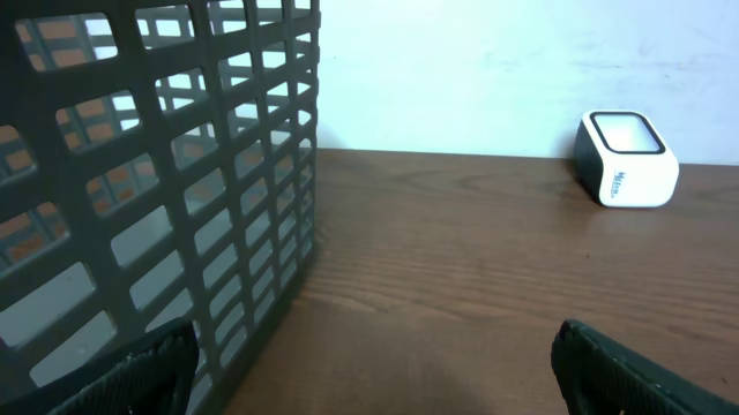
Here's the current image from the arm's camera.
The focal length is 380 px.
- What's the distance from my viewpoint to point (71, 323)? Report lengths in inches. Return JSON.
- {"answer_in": 4.8}
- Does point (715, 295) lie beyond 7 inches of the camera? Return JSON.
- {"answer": true}
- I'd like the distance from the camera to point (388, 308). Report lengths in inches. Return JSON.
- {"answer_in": 12.8}
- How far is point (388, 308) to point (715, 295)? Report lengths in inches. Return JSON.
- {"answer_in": 11.6}
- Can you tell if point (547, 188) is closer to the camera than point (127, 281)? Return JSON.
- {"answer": false}
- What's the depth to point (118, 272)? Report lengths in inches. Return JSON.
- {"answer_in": 5.2}
